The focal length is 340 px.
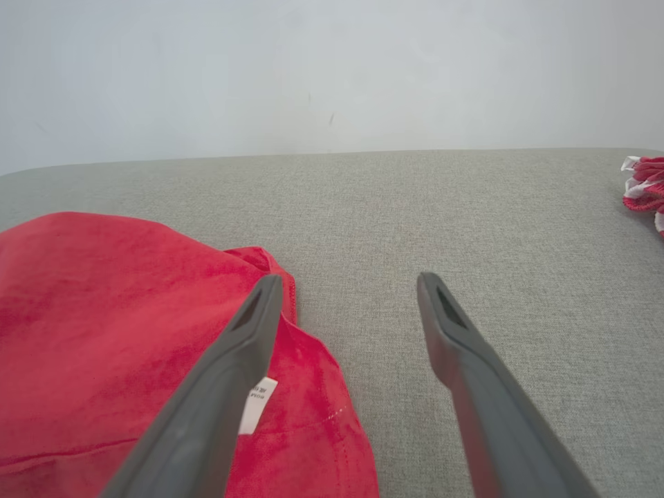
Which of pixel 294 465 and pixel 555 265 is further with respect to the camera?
pixel 555 265

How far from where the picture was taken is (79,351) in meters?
0.176

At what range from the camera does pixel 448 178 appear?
346 millimetres

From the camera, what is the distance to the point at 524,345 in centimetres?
18.2

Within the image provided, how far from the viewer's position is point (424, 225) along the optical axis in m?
0.278

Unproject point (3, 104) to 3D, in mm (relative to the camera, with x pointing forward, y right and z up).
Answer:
(686, -628, 276)

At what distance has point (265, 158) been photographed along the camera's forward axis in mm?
461

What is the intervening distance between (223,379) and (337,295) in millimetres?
158

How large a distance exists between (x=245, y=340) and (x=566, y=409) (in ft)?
0.549

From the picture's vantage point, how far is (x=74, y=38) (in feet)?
1.946

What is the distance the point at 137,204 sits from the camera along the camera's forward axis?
1.193ft

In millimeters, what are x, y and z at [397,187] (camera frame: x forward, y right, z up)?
(340, 66, 62)

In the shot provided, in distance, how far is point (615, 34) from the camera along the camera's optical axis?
44.8cm

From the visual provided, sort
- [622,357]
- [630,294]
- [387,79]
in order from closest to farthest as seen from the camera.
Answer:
[622,357] < [630,294] < [387,79]

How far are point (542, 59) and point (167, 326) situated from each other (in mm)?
595

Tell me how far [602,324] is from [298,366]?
0.598ft

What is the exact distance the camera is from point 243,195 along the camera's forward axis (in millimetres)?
356

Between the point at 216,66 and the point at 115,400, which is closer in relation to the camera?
the point at 115,400

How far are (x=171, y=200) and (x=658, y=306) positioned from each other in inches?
16.39

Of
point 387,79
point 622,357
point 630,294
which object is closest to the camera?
point 622,357

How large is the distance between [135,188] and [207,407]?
40.0 cm

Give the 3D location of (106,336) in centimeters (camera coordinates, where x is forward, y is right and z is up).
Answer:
(18.4, -11.9, -4.7)

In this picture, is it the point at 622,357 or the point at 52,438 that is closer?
the point at 52,438
